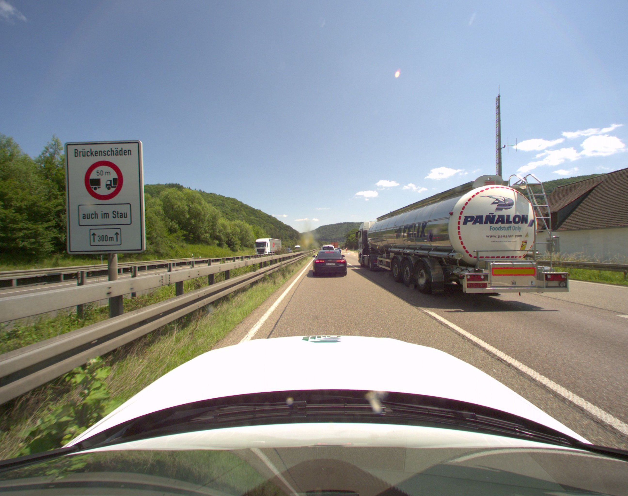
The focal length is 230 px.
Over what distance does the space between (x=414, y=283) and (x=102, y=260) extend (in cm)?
3228

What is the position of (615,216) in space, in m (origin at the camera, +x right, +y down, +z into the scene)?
(18.75, -1.89, 14.82)

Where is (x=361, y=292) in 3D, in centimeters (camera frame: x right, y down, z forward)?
(146, 154, 794)

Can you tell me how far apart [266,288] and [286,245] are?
14.3 m

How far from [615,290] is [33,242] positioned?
114 feet

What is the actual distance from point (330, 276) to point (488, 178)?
8.05 m

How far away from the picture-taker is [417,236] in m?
8.35

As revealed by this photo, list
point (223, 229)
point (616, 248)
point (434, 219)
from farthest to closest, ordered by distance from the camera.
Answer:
point (223, 229), point (616, 248), point (434, 219)

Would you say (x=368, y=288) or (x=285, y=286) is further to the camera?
(x=285, y=286)

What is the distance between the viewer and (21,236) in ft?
60.4

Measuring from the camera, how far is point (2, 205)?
18.1 m

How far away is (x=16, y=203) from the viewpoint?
19.6 meters

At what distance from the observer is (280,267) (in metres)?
12.4

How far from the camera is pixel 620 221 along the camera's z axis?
14.2 m

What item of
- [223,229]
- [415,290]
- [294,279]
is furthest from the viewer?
[223,229]

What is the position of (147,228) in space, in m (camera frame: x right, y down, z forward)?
(-3.29, -0.34, 4.53)

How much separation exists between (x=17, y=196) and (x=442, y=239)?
32.4 m

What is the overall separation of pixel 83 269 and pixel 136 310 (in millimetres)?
22835

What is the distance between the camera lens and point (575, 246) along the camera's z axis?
17349 mm

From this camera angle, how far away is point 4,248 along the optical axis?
759 inches

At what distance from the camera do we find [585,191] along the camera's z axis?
1822 cm

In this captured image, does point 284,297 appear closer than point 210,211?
Yes

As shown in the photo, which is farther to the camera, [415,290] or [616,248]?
[616,248]
